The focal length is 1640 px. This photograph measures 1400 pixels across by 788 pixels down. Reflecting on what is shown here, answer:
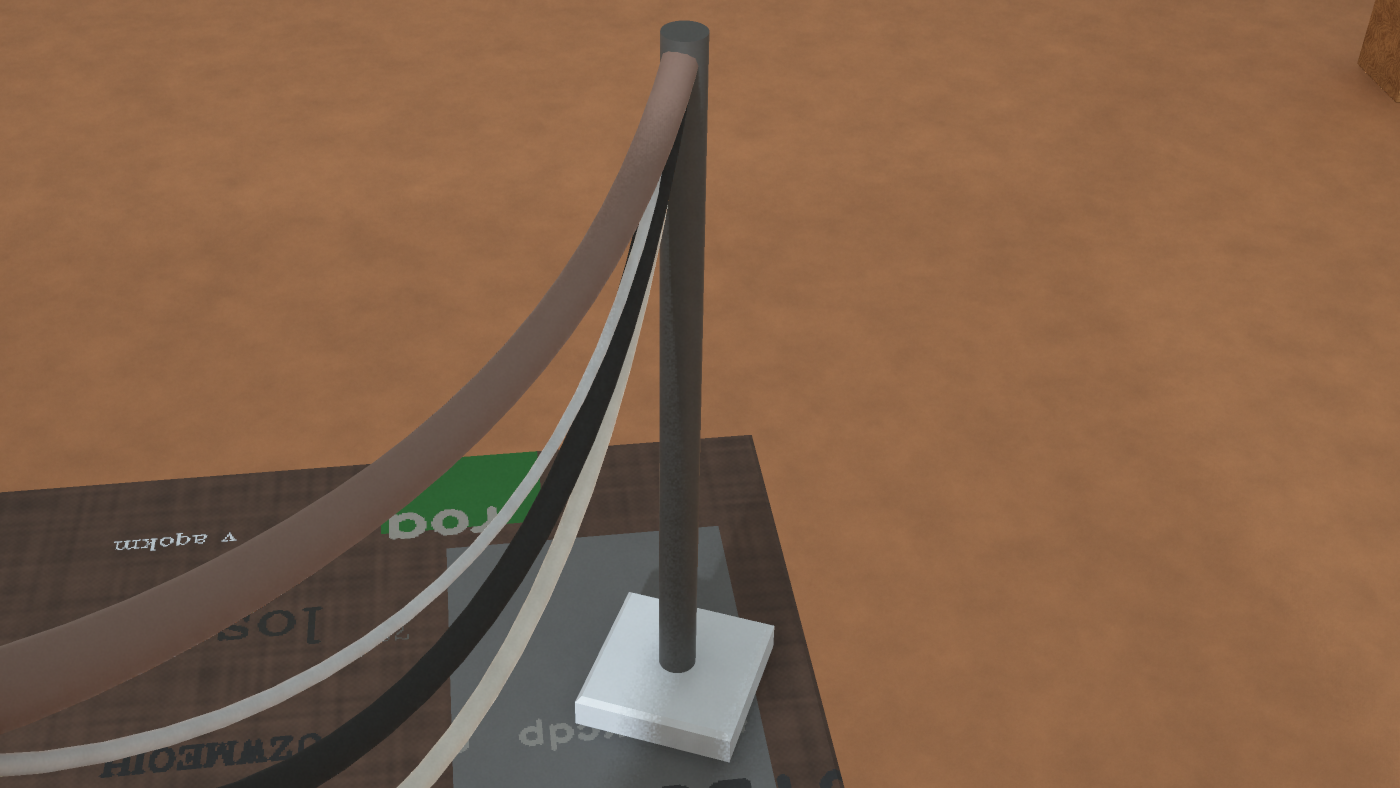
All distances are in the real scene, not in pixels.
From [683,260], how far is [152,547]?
299 mm

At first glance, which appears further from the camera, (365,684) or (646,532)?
(646,532)

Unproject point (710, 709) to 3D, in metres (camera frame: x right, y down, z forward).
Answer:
(0.004, 0.112, 0.583)

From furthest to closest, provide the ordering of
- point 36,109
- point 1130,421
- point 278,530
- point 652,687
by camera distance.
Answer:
point 36,109 > point 1130,421 > point 652,687 > point 278,530

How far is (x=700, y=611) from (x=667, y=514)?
3.26 inches

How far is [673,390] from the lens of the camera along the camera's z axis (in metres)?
0.517

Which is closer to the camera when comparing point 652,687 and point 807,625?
point 652,687

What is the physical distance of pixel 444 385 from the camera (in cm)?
177.0

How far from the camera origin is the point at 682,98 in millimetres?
443

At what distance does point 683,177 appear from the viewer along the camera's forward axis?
1.540 ft

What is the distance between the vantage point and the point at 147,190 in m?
2.079

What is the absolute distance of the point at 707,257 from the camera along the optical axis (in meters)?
1.978

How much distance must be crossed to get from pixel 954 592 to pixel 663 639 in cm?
98.2

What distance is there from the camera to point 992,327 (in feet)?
6.144

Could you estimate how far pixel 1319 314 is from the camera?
190.4 centimetres

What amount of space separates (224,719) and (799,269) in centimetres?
171.8

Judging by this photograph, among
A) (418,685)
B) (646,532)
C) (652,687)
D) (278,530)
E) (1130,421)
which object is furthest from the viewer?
(1130,421)

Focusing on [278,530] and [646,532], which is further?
[646,532]

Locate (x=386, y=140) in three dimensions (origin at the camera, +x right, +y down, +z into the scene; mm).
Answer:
(-418, -338, 2191)

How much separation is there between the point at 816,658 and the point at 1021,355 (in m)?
0.527

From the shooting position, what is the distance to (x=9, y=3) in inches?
98.71

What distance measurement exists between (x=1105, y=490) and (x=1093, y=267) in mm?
414

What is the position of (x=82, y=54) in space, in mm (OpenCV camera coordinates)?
(-894, -491, 2376)
